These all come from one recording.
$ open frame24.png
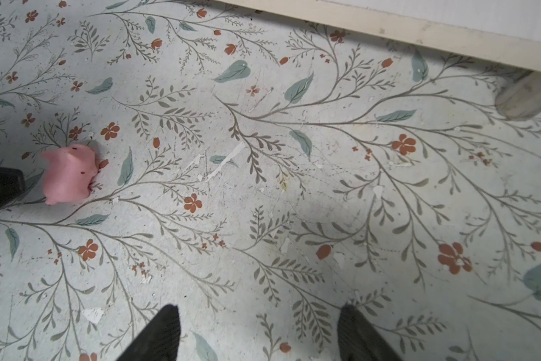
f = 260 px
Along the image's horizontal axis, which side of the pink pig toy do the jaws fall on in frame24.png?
right
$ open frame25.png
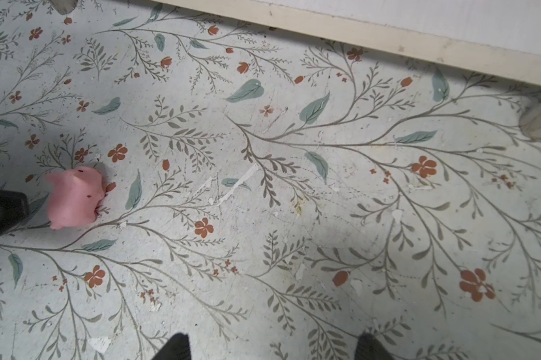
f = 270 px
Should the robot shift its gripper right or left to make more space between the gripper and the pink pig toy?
right
